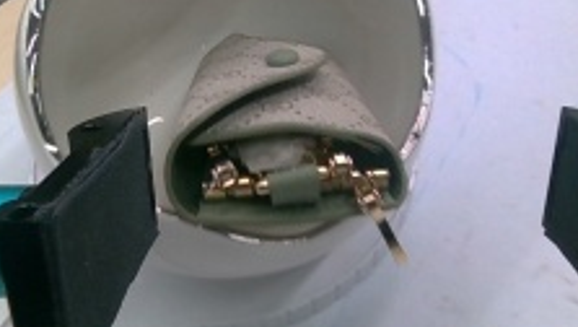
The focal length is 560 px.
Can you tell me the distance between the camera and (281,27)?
221 millimetres

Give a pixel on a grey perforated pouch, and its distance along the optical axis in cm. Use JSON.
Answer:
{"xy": [278, 131], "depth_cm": 14.0}

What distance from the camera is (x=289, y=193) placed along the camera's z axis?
0.463ft

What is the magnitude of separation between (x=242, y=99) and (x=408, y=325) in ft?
0.38

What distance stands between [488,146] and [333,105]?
130 millimetres

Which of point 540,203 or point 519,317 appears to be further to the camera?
point 540,203

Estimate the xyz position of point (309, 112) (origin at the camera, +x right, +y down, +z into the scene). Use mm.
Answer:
(5, -13, 141)

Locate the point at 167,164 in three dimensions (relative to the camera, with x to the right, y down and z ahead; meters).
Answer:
(-0.030, 0.000, 0.140)

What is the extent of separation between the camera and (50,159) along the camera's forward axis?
0.502ft

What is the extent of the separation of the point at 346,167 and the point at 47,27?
94 mm

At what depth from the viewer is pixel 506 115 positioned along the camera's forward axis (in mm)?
257

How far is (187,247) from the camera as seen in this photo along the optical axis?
16.1 cm

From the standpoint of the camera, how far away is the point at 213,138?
142 mm

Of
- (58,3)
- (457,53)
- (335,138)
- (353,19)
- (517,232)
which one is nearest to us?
(335,138)

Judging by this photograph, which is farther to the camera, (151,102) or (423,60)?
(151,102)

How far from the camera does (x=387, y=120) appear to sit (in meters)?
0.18

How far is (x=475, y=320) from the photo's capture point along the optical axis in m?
0.21
